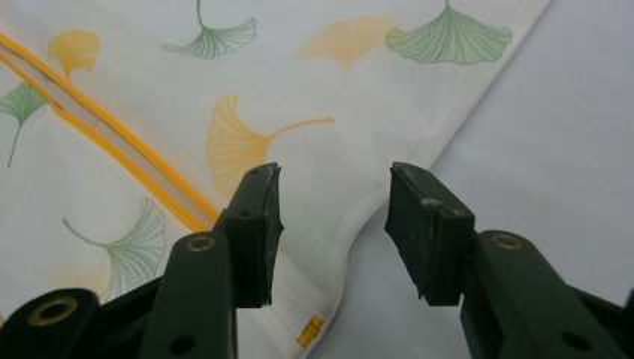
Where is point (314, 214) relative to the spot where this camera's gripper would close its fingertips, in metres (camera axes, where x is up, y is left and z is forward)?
(-0.009, 0.010, 0.029)

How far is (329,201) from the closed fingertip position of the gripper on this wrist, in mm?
30

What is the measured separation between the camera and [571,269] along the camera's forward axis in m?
0.11

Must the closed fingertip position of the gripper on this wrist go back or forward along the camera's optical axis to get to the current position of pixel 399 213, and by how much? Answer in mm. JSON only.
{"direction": "back", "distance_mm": 20}

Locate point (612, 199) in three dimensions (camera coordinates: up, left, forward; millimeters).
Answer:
(-7, -107, 116)

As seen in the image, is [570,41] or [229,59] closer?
[570,41]

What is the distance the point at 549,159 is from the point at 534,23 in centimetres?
6.6

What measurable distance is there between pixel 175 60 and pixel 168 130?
0.156 feet

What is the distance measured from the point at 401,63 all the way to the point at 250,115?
0.08 meters

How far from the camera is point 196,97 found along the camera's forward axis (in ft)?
0.59

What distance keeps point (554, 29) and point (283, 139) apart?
0.13m

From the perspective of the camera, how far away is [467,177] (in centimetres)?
13.1

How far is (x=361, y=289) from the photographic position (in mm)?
127

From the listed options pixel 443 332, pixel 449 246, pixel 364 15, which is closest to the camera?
pixel 449 246

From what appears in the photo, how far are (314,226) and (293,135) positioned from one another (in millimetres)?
46

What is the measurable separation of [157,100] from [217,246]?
0.15 metres

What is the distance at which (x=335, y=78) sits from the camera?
0.531 feet

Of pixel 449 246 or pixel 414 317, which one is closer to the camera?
pixel 449 246

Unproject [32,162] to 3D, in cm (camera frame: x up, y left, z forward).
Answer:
(1.0, 17.2, 19.5)

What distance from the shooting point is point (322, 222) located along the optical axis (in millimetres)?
140

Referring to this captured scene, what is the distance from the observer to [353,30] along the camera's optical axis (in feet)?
0.55

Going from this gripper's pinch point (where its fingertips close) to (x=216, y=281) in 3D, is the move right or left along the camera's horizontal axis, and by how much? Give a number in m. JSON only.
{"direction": "left", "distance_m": 0.027}

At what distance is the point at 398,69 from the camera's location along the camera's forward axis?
15.5 centimetres

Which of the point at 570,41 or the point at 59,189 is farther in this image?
the point at 59,189

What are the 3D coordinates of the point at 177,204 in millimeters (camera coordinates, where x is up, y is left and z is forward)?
(-12, 69, 160)

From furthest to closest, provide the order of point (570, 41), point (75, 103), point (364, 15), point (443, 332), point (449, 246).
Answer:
point (75, 103), point (364, 15), point (570, 41), point (443, 332), point (449, 246)

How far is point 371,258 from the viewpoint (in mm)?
130
